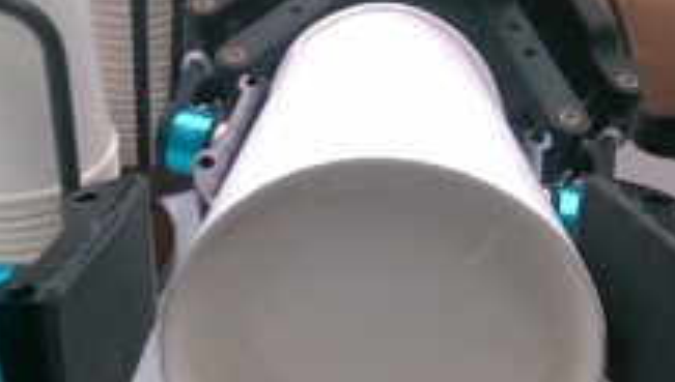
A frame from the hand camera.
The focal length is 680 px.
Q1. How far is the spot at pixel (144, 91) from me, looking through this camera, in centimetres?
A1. ~26.9 cm

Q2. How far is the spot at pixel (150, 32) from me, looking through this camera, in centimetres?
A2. ~28.2 cm

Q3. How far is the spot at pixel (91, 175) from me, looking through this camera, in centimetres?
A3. ~23.4 cm

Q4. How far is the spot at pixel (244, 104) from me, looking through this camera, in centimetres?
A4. ~16.9 cm

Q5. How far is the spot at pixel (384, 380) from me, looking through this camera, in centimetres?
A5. ~7.6 cm

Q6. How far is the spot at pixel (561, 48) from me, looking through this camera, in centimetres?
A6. ~19.3 cm

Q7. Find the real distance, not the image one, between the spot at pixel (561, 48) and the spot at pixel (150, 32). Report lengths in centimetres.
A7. ~16.9 cm

